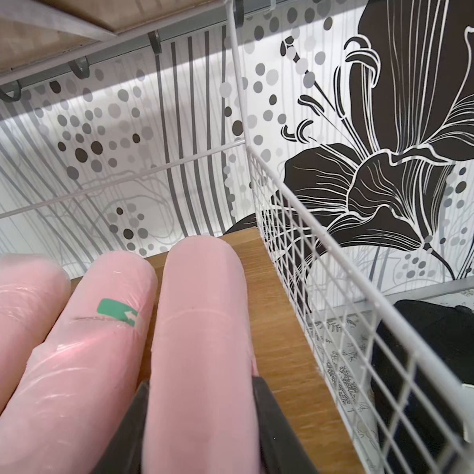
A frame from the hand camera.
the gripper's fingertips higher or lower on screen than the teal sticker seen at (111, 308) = lower
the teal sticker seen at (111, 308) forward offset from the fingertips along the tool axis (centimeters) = 5.0
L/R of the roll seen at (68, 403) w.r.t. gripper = left
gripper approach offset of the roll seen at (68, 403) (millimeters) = 6
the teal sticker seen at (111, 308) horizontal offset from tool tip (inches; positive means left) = +1.9
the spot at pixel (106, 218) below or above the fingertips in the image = above
